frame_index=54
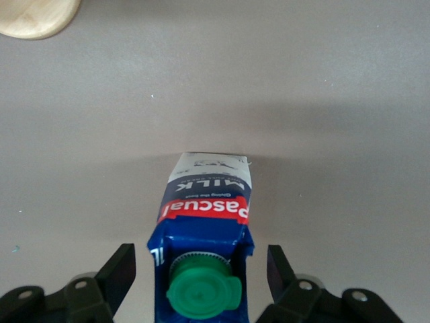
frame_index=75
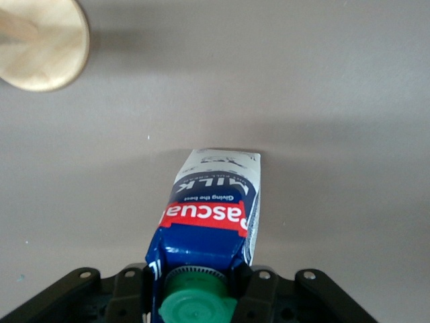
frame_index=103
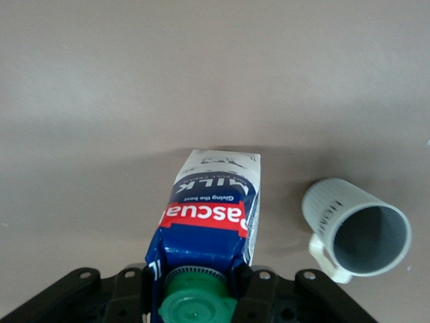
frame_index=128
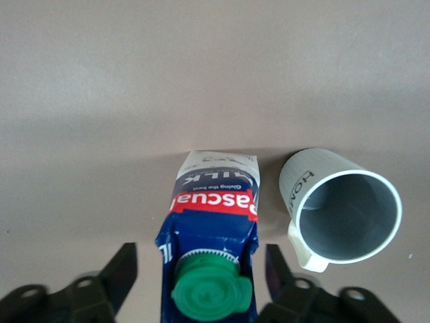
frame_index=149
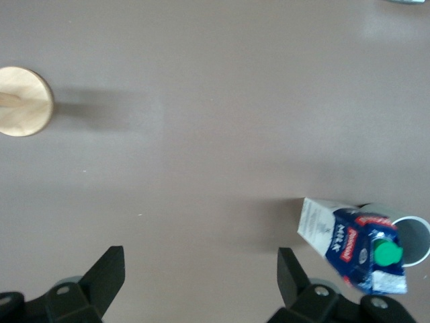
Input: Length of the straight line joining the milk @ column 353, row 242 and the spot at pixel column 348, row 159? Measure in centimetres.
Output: about 20.4 cm
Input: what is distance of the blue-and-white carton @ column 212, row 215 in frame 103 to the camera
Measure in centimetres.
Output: about 13.6 cm
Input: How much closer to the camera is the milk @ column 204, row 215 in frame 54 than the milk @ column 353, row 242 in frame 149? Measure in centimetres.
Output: 20.7 cm
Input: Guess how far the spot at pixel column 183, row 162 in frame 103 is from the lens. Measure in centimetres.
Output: about 34.1 cm
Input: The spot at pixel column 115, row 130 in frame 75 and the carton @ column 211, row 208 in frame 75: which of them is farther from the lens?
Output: the spot at pixel column 115, row 130 in frame 75
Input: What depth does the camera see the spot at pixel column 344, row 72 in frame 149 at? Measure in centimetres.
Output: about 48.2 cm
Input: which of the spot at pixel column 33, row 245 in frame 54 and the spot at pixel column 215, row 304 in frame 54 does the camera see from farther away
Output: the spot at pixel column 33, row 245 in frame 54
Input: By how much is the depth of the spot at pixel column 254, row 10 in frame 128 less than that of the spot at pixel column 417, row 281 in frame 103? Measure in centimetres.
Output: 12.9 cm
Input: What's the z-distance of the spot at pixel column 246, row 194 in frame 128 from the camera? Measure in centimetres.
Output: about 14.5 cm
